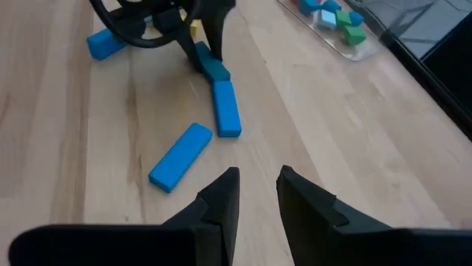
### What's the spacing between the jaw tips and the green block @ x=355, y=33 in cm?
About 44.5 cm.

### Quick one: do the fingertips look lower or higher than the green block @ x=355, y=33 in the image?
Lower.

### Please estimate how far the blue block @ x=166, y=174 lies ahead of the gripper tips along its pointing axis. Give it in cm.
About 9.5 cm.

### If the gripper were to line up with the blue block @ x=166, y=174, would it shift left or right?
Left.

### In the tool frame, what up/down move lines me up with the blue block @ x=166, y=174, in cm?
Down 5.5 cm.

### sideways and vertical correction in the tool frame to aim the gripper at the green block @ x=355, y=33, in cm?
Right 20.9 cm and up 7.8 cm.

